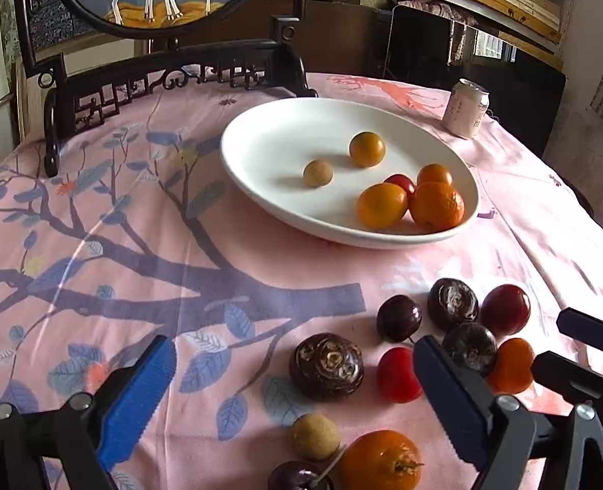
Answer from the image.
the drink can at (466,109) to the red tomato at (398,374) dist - 431 mm
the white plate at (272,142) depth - 318 mm
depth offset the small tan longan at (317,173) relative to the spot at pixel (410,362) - 110 mm
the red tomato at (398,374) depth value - 151 mm
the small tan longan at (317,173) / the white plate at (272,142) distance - 84 mm
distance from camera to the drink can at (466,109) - 405 mm
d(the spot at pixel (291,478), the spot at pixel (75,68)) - 1324 mm
